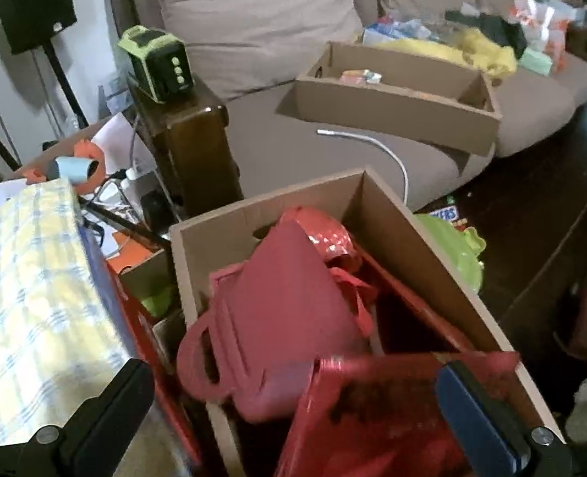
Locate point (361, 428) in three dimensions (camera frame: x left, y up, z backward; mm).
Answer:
(-34, -95, -149)

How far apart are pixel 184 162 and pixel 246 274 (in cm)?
23.1

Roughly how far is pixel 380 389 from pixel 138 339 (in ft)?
0.840

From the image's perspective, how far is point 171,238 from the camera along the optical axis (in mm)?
342

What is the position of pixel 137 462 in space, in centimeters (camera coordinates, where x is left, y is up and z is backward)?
(8.7, -12.1, -14.2)

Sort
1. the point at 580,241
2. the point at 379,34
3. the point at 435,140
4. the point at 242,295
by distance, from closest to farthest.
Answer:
1. the point at 242,295
2. the point at 435,140
3. the point at 379,34
4. the point at 580,241

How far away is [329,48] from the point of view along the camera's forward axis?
0.675 metres

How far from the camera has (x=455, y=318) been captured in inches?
11.30

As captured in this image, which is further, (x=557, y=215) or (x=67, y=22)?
(x=557, y=215)

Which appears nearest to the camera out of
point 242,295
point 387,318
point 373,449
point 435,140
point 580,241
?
point 373,449

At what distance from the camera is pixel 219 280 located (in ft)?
0.954

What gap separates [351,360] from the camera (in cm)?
14.4

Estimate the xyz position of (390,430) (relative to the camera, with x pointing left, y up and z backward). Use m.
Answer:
(-0.051, -0.100, -0.153)

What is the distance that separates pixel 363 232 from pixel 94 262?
31.9cm

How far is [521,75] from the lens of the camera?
798 millimetres

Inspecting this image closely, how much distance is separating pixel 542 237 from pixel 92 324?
1194 millimetres

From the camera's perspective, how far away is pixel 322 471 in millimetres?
150

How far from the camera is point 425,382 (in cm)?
15.3

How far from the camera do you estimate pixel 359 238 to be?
0.447m

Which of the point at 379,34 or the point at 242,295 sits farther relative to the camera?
the point at 379,34

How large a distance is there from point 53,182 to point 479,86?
2.536 feet

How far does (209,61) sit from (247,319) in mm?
642
